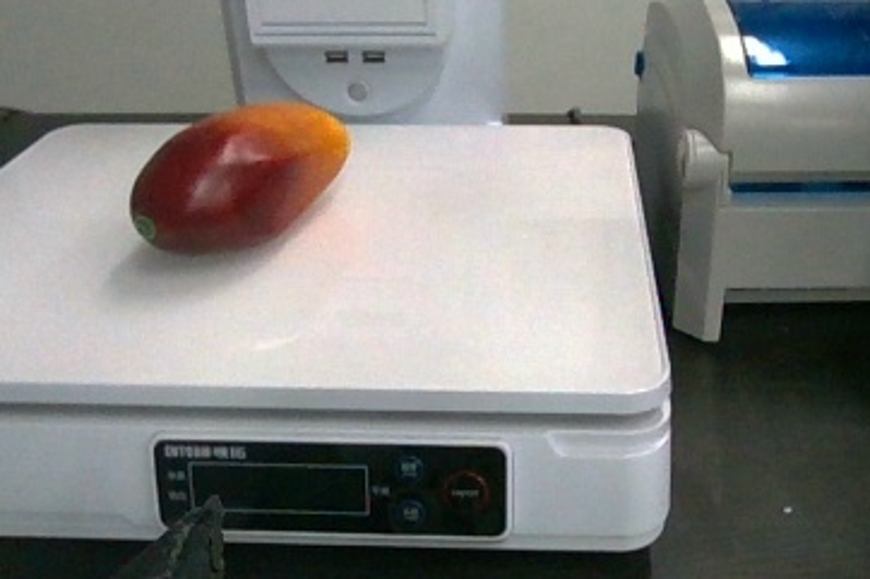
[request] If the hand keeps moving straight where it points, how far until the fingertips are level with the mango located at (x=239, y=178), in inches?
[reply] 12.3 inches
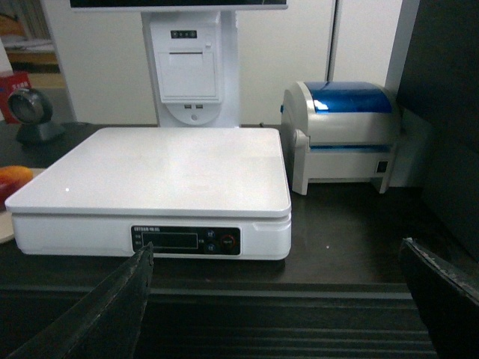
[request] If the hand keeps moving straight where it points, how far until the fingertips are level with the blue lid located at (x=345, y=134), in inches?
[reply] 15.2 inches
